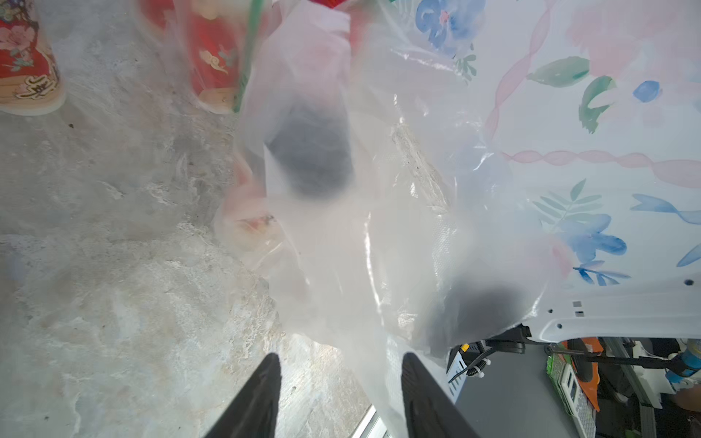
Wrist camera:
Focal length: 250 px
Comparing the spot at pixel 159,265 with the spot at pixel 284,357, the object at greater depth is the spot at pixel 284,357.
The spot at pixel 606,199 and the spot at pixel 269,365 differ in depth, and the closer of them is the spot at pixel 269,365.
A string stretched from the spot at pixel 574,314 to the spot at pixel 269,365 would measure 38.4 cm.
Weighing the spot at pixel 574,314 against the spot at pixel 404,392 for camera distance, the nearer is the spot at pixel 404,392.
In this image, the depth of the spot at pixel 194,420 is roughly 23.9 cm.
